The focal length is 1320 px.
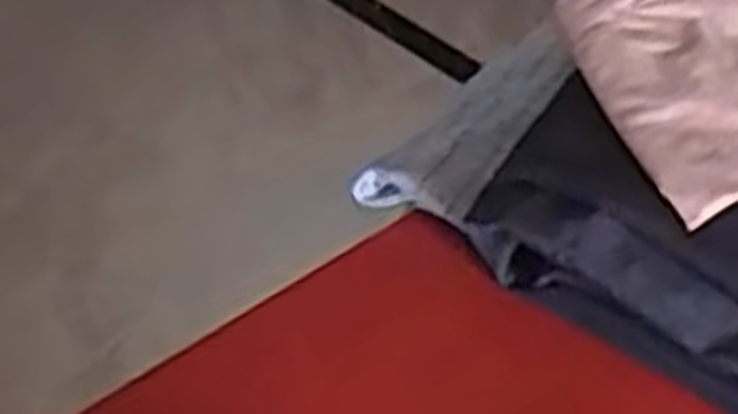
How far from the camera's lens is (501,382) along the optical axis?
0.562 metres

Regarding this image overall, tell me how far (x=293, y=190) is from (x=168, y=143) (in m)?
0.235

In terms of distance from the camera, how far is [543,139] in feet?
1.973

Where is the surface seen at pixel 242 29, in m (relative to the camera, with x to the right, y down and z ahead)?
(-0.168, -0.236, 1.760)

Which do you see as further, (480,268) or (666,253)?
(480,268)

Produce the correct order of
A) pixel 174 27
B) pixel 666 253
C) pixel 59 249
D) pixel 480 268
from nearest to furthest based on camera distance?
pixel 666 253
pixel 480 268
pixel 59 249
pixel 174 27

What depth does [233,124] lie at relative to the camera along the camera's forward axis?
165.4 centimetres

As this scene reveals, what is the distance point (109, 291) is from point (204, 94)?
1.239ft

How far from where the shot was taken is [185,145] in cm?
164.5

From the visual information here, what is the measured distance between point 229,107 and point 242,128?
0.048 meters

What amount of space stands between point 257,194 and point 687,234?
101.9cm

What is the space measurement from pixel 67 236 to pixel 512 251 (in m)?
0.945

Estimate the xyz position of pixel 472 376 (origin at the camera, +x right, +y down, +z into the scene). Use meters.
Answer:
(0.044, 0.072, 0.563)

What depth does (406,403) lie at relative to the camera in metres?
0.553

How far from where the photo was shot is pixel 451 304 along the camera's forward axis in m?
0.594

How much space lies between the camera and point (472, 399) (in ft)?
1.819

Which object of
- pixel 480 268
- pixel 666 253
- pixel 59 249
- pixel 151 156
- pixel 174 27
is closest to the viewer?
pixel 666 253

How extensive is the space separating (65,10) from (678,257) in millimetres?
1632

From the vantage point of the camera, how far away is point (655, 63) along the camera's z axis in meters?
0.585

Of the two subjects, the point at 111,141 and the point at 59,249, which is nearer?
the point at 59,249

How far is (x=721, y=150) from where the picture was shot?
552 millimetres

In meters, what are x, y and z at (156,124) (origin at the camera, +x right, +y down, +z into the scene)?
(-0.273, -0.107, 1.721)

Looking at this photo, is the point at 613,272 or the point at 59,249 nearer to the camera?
the point at 613,272
